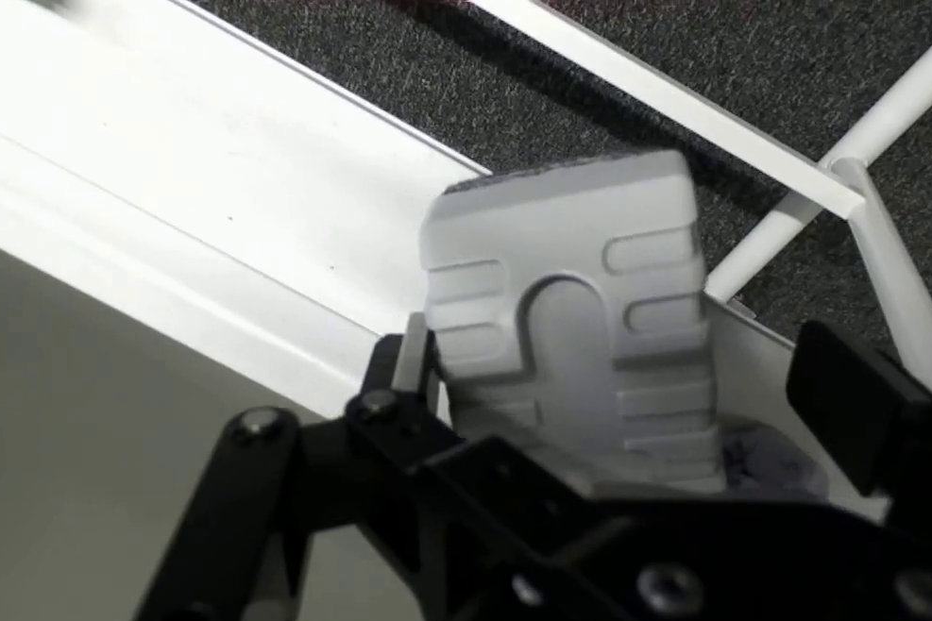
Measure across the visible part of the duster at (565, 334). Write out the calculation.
Real size ≈ 6.1 cm
Endpoints: (436, 349), (709, 319)
Size in pixels = sqrt((709 - 436)^2 + (349 - 319)^2) = 275 px
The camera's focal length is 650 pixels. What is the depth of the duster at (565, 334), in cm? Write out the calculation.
Distance = focal length * real size / size in pixels = 650 * 6.1 / 275 = 14.4 cm
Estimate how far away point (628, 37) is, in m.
0.750
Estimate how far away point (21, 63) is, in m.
0.185
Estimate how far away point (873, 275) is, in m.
0.519
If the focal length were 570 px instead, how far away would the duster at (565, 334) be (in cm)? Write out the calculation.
Distance = focal length * real size / size in pixels = 570 * 6.1 / 275 = 12.6 cm
